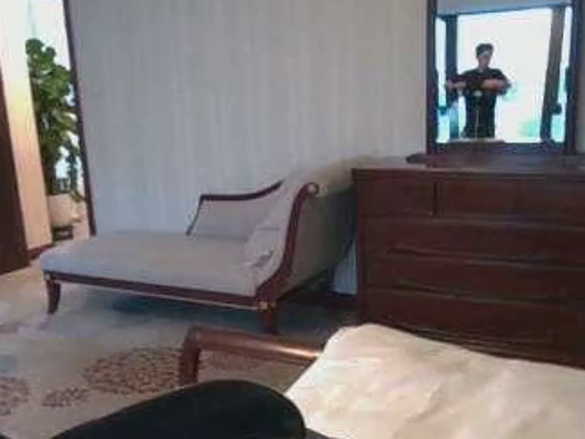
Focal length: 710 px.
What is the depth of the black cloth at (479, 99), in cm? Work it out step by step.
True size ≈ 31.4 cm
Endpoints: (479, 69), (479, 136)
Size in the image = 136 - 69 = 67 px
Distance = focal length × true size / size in the image = 710 × 31.4 / 67 = 332.7 cm
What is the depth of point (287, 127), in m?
3.966
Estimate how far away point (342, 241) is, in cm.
367.9
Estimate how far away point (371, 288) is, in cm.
345.4
